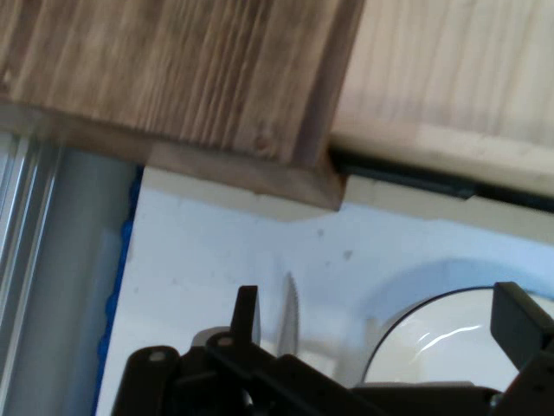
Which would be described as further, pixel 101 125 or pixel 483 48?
pixel 483 48

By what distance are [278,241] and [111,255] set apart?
351 millimetres

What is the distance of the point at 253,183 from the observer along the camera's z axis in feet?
1.261

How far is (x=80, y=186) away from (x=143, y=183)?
0.551ft

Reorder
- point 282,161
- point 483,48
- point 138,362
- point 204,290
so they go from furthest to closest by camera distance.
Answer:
point 204,290
point 483,48
point 282,161
point 138,362

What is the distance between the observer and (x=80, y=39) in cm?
32.8

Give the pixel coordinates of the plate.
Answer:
[449, 337]

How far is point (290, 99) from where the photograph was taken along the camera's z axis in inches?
11.43

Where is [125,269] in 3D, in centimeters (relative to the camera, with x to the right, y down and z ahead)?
(-12.8, 5.2, 44.1)

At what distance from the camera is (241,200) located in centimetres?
42.8

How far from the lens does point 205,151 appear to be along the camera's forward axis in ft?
1.016

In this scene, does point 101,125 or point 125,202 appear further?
point 125,202

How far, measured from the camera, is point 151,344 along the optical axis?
1.382ft

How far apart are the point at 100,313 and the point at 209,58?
47.6cm

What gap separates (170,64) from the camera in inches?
12.23

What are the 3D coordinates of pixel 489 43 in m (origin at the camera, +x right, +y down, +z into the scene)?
(0.154, -0.119, 0.384)

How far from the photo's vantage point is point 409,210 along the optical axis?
1.301ft
